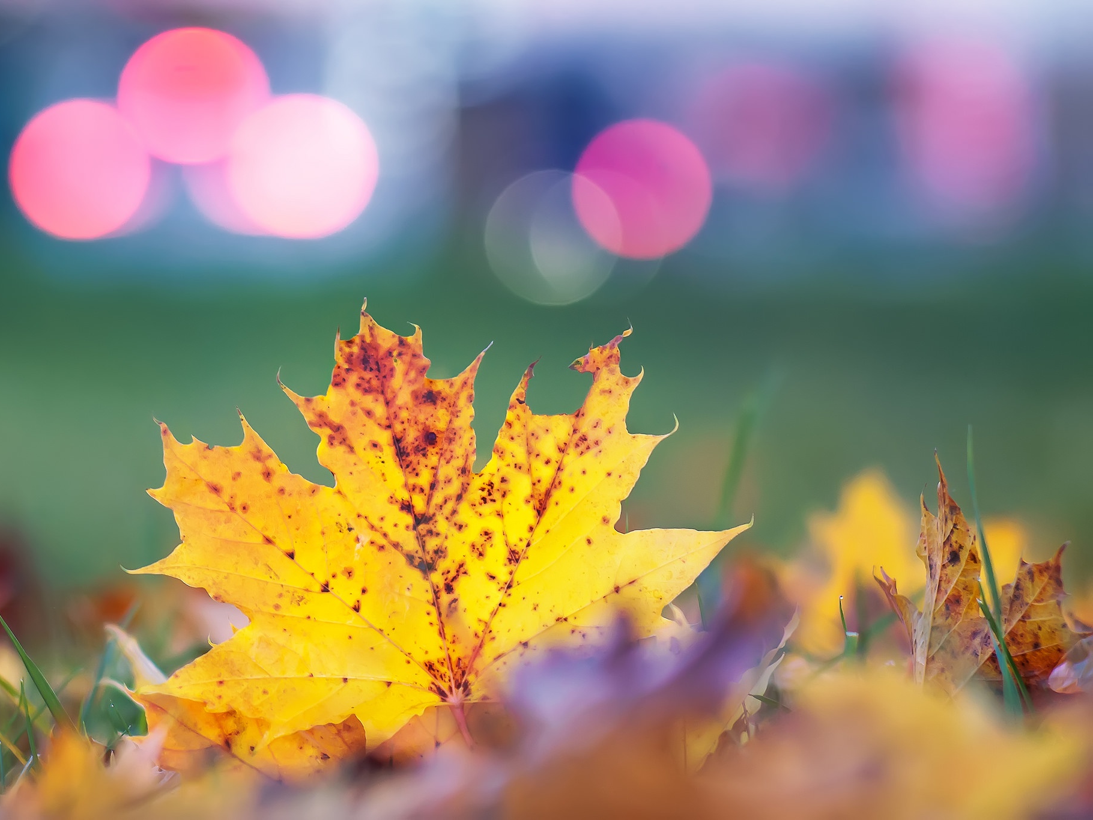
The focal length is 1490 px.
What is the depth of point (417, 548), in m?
0.315
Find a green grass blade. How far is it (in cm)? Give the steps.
Location: (995, 606)
Endpoints: (970, 425), (1017, 715)
Span in pixels = sqrt((1017 - 970)^2 + (715 - 425)^2) = 294 px
Actual span ≈ 6.1 cm
Distance from the camera = focal length * actual span / span in pixels = 1490 * 6.1 / 294 = 30.9 cm
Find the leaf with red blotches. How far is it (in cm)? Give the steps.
Location: (413, 547)
Endpoints: (142, 572), (743, 527)
Span in pixels = sqrt((743 - 142)^2 + (572 - 527)^2) = 603 px
Actual span ≈ 12.6 cm
Distance from the camera = focal length * actual span / span in pixels = 1490 * 12.6 / 603 = 31.1 cm
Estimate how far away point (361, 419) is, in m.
0.315
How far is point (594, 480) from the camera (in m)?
0.312
